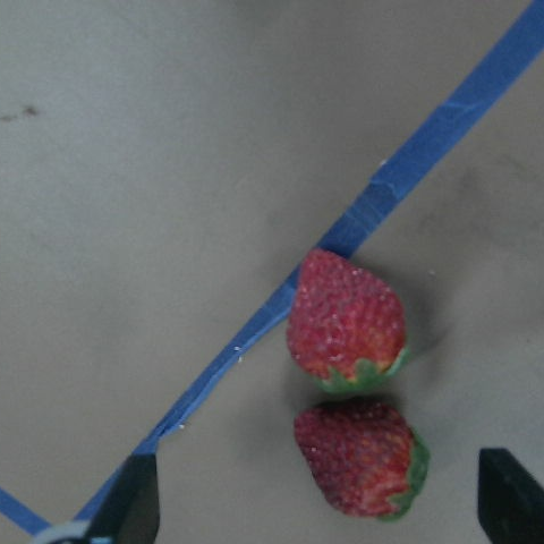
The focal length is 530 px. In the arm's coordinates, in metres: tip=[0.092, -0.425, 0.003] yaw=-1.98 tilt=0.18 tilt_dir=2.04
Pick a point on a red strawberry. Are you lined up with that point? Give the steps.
Red strawberry: pixel (367, 459)
Going straight down, the gripper lands at: (314, 463)
Offset right in the image ≈ 0.015 m
Offset up in the image ≈ 0.012 m
Image right, in the arm's axes = (cos(yaw), sin(yaw)) = (cos(-1.98), sin(-1.98)) = (-0.398, -0.917)
Image up, in the arm's axes = (-sin(yaw), cos(yaw)) = (0.917, -0.398)
Move = offset right × image right + offset up × image up = 0.015 × (-0.398, -0.917) + 0.012 × (0.917, -0.398) = (0.005, -0.019) m
Target = tip + move = (0.092, -0.425) + (0.005, -0.019) = (0.097, -0.444) m
Distance to move = √(0.005² + (-0.019)²) = 0.01965 m
Lined up (within 0.02 m)? 0.01965 < 0.02, so yes
